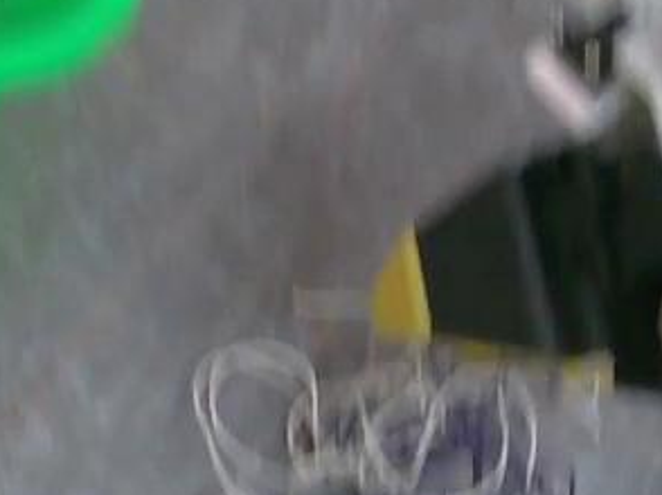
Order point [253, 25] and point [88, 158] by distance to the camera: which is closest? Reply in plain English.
Point [88, 158] is nearer.

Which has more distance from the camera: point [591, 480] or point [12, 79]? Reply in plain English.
The farther one is point [591, 480].

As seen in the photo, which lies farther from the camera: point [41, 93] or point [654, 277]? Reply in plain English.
Point [41, 93] is further away.

